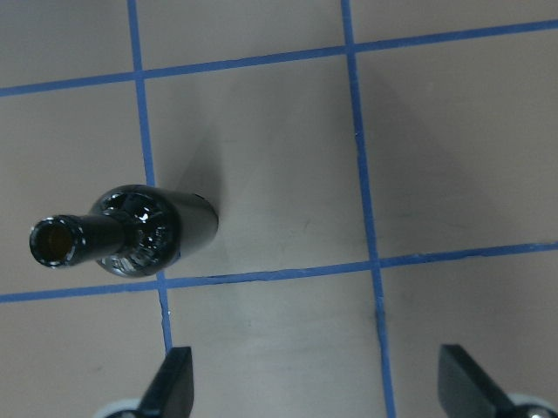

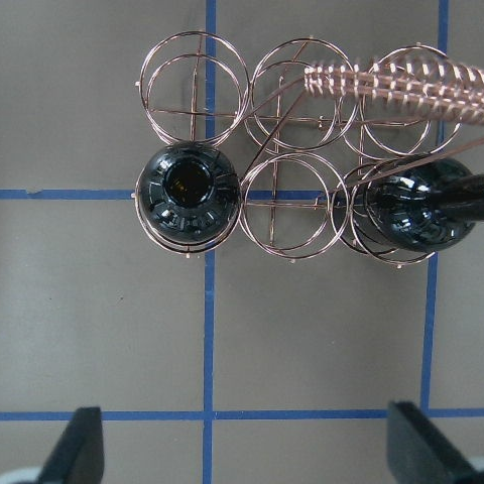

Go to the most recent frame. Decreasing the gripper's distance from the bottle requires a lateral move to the right.
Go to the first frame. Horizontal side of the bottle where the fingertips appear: right
